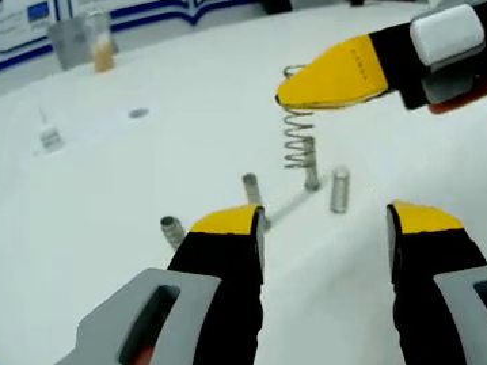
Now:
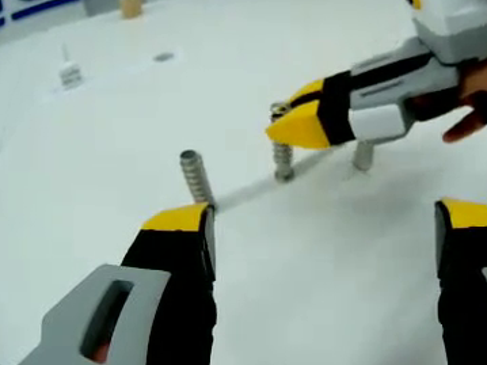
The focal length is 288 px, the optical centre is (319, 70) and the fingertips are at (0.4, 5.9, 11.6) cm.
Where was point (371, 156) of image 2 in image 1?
[346, 197]
